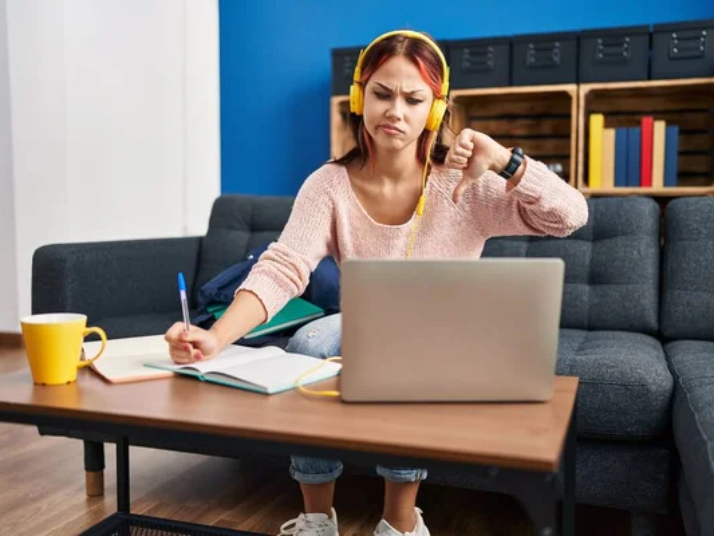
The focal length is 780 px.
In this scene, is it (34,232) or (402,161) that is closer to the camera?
(402,161)

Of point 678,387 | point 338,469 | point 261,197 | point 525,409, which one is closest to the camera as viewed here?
point 525,409

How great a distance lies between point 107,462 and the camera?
213 cm

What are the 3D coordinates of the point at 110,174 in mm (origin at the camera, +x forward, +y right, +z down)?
(3938, -1239, -468)

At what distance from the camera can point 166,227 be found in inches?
157

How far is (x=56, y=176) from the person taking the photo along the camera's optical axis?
3.78m

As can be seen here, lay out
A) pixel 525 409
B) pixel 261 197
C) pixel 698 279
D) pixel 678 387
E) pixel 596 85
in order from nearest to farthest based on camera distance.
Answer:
pixel 525 409 → pixel 678 387 → pixel 698 279 → pixel 261 197 → pixel 596 85

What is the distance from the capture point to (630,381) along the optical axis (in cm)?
153

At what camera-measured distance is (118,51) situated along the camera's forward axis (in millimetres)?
3888

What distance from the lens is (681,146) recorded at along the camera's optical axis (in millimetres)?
3359

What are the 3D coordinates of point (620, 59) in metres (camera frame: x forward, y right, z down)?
(3.13, 1.05, -0.83)

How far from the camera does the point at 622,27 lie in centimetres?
310

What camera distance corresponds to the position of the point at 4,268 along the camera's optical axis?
370 cm

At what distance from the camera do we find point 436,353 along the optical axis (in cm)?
86

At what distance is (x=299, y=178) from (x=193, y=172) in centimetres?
55

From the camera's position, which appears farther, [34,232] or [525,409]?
[34,232]

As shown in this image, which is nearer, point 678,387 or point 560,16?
point 678,387

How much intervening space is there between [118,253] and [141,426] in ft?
4.84

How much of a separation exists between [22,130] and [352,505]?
2.65 meters

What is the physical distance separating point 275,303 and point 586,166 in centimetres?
237

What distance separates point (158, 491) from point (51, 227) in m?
2.21

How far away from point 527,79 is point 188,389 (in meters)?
2.65

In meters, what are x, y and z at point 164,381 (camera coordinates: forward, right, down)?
(0.99, -0.24, 0.14)
